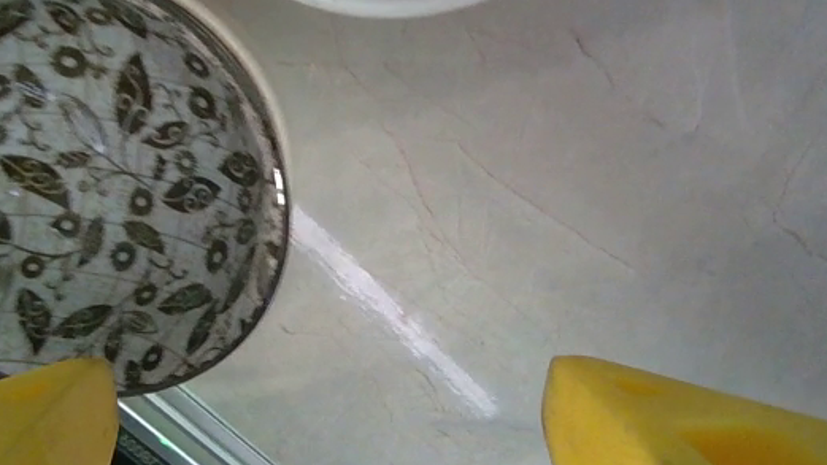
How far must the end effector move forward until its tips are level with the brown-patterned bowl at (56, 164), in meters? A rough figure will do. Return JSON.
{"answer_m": 0.11}
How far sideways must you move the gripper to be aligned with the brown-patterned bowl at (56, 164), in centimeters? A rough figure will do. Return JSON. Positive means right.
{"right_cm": -8}
